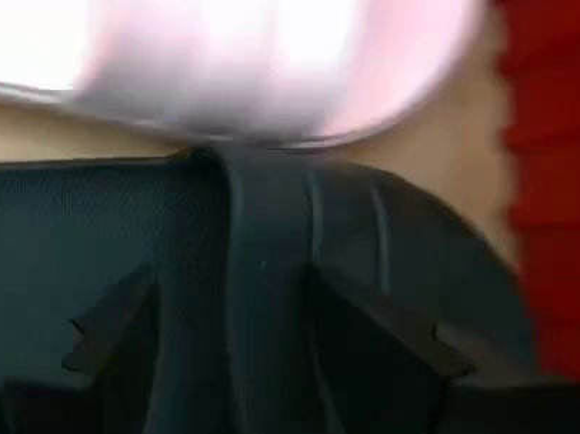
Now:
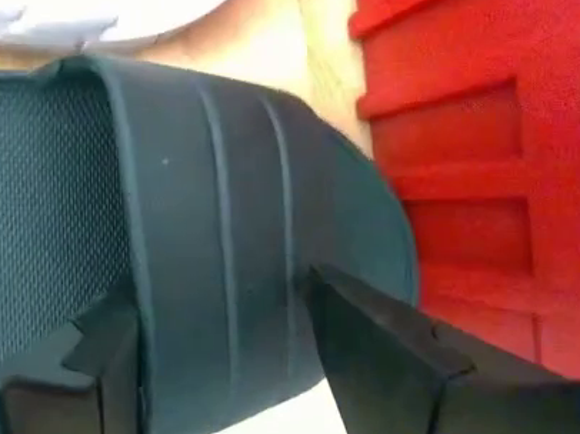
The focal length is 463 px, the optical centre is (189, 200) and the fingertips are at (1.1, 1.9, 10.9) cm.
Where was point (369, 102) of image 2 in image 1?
[520, 212]
